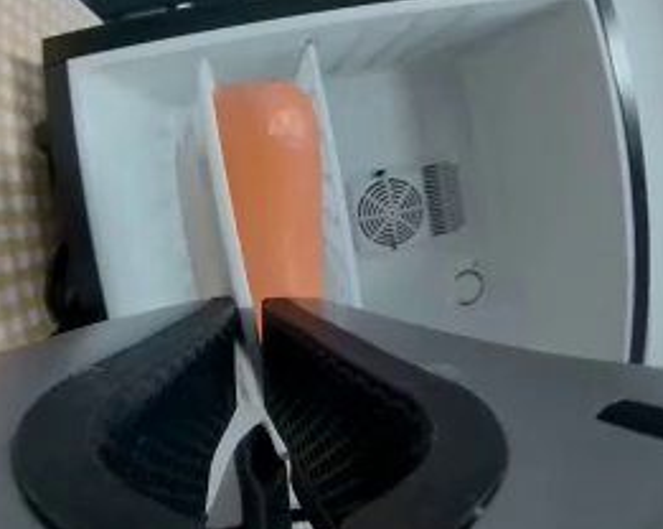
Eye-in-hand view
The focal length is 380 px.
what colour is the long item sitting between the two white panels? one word Orange
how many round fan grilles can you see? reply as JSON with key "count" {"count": 1}
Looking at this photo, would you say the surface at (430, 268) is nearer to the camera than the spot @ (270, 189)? No.
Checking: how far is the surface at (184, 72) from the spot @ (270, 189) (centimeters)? Straight line: 20.3 centimetres.
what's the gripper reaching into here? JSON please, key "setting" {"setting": "open white compartment, looks like a mini fridge"}
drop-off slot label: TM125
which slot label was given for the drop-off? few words Slot TM125
